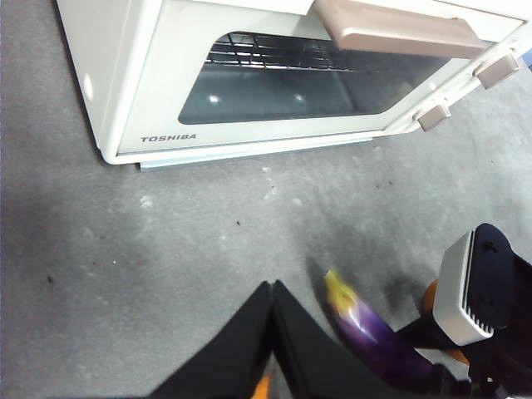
1. How far left/right must the TCP travel to sit in line with the eggplant at (x=369, y=328)?
a) left 8.0 centimetres
b) right 8.0 centimetres
b)
2. Going 30 centimetres along the direction the fingers point: short of the eggplant at (x=369, y=328) still?
a) No
b) Yes
a)
